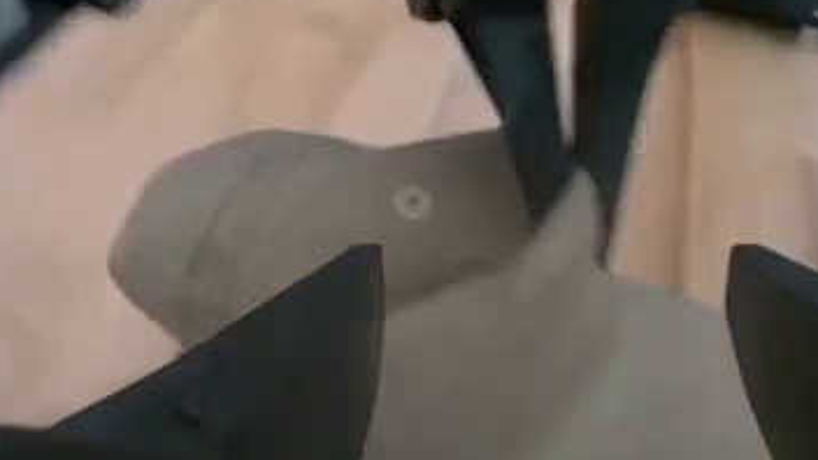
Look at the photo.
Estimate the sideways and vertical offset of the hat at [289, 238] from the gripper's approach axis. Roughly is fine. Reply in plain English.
The in-plane displacement from the gripper axis to the hat at [289, 238] amounts to 6 centimeters left and 2 centimeters down.
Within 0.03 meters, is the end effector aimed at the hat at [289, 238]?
No
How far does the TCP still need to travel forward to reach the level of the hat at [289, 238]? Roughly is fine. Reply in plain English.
Measured along the approach axis, the fingertips are short of the hat at [289, 238] by 5 centimeters.
